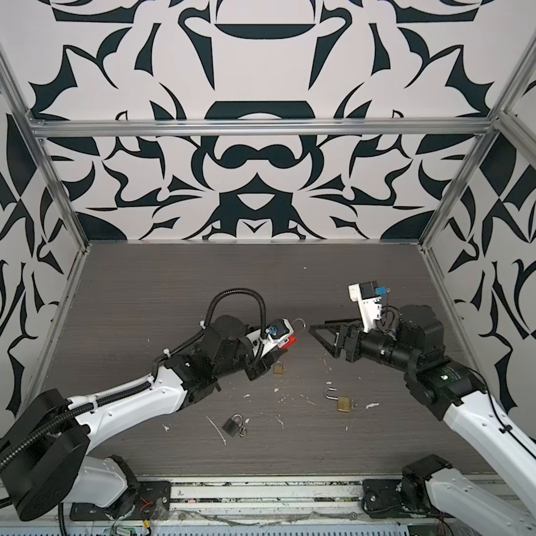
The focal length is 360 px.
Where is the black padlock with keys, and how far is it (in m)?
(235, 426), 0.850 m
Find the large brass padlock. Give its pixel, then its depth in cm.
(343, 403), 88.2 cm
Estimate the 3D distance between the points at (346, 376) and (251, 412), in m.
0.26
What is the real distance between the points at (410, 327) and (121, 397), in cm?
44.9
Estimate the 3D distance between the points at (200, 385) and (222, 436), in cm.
30.3
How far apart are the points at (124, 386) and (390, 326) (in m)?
0.45
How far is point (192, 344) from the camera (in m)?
0.66
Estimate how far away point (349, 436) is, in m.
0.85
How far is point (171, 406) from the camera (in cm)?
57.8
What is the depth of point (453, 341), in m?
1.02
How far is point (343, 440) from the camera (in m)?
0.84
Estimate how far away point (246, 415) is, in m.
0.88
